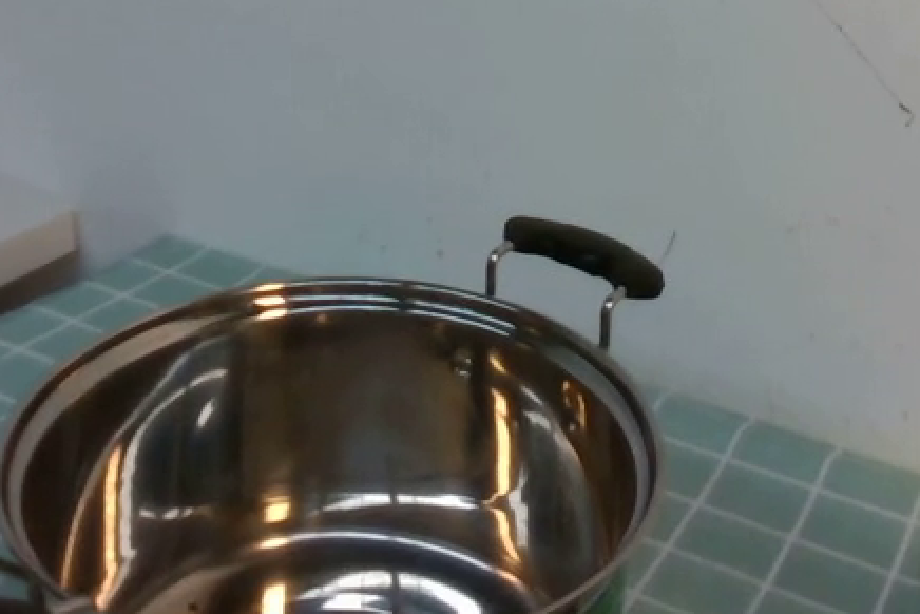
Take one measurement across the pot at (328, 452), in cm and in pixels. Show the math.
True size ≈ 23.0 cm
Edges: (11, 425), (653, 425)
Apparent size = 653 - 11 = 642 px
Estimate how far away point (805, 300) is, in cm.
69.8
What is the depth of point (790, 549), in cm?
62.7
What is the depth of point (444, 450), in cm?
57.8
